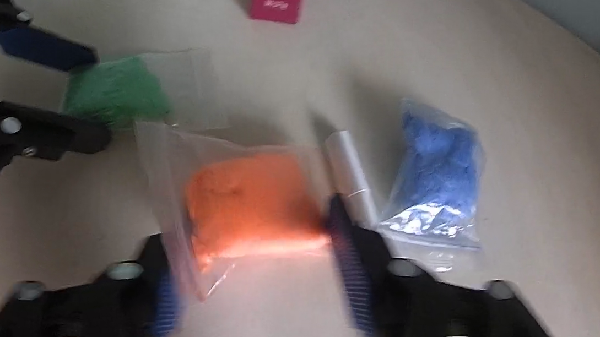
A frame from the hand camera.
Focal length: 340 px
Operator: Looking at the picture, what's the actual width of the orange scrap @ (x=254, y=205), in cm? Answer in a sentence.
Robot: The orange scrap @ (x=254, y=205) measures 4.3 cm across.
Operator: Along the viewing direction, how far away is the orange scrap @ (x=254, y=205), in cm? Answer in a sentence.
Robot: In this image, the depth of the orange scrap @ (x=254, y=205) is roughly 11.2 cm.
